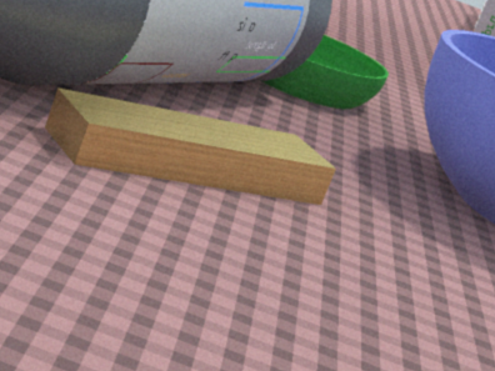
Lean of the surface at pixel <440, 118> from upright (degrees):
21 degrees
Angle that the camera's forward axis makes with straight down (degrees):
73 degrees
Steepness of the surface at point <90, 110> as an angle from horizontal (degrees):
0 degrees
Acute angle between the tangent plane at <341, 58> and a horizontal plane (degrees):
77 degrees
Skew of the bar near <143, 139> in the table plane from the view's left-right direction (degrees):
29 degrees
